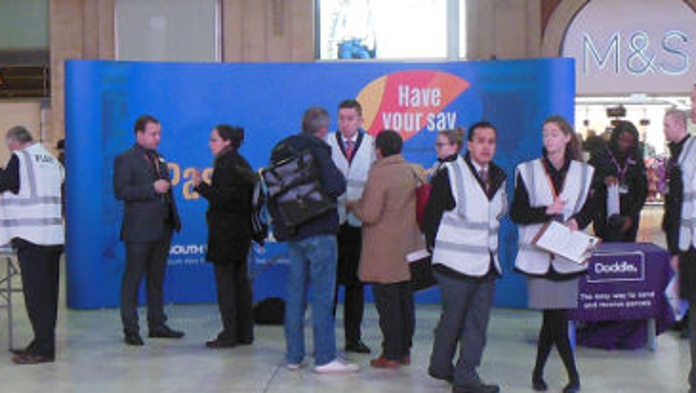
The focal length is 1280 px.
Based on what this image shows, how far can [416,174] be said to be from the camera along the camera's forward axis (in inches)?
325

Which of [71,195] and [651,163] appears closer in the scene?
[71,195]

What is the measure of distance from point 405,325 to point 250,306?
4.53ft

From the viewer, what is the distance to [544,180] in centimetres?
732

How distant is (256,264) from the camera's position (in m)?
10.7

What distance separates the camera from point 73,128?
10941 mm

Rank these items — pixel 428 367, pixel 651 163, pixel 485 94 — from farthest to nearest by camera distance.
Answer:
1. pixel 651 163
2. pixel 485 94
3. pixel 428 367

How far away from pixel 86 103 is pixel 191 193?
1196 mm

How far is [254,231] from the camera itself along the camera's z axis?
8977 millimetres

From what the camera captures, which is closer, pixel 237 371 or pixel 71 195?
pixel 237 371

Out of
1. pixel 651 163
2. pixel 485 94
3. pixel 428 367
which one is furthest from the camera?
pixel 651 163

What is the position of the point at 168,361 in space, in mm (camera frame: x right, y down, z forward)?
(-1203, 1106, 8583)

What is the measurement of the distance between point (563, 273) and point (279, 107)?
4477 mm

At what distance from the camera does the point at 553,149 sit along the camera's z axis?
7.34 m

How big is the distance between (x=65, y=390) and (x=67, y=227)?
11.5ft

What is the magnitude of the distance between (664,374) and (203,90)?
16.1ft

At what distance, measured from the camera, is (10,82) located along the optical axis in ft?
79.1

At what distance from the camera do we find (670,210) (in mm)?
7107

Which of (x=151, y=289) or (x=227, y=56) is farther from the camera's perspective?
(x=227, y=56)

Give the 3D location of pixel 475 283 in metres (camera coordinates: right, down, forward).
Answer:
(0.72, 0.49, 7.30)

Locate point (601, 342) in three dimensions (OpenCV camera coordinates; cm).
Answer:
(176, 101, 903)

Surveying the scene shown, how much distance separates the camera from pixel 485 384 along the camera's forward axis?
24.7 feet

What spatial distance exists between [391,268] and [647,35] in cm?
1613
